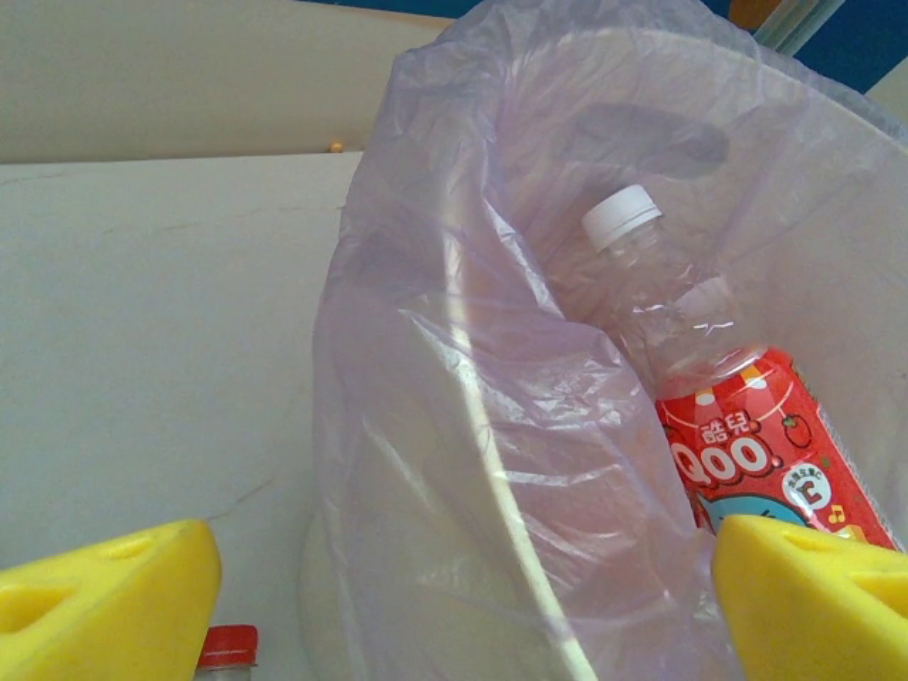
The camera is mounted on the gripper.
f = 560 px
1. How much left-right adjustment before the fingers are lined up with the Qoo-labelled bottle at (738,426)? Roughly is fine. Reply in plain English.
Roughly 0.10 meters to the right for the Qoo-labelled bottle at (738,426).
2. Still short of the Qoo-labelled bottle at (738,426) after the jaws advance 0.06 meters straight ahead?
yes
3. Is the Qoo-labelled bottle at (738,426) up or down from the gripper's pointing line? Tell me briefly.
It's down.
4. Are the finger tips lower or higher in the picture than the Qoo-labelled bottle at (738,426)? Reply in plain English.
The finger tips are lower in the picture.
